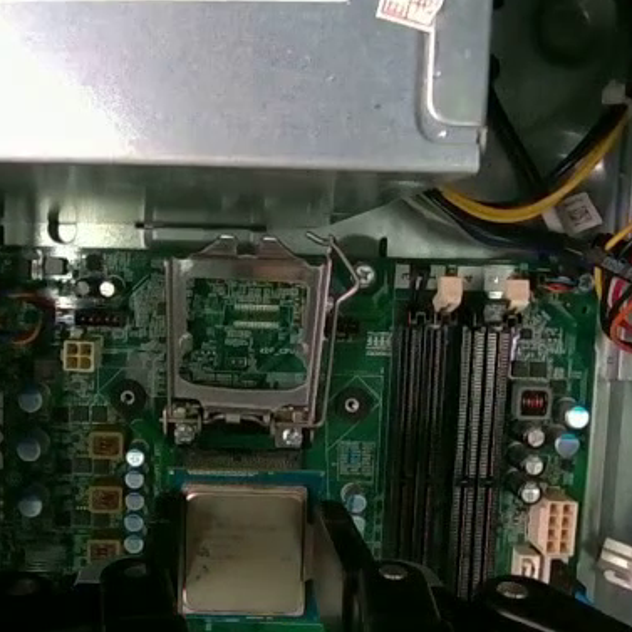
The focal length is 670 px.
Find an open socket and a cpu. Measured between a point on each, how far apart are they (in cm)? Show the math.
Open socket: pixel (247, 337), depth ~ 22.1 cm
Cpu: pixel (240, 549), depth ~ 15.7 cm
Gap in the image plane ~ 4.8 cm
Depth gap = 22.1 - 15.7 = 6.4 cm
Straight-line distance = sqrt(gap in the image plane**2 + depth gap**2) = sqrt(4.8**2 + 6.4**2) = 8.0 cm
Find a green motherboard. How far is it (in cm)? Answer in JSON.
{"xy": [25, 403], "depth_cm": 21.7}
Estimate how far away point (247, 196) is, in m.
0.117
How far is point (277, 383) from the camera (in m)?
0.222
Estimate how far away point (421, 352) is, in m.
0.217
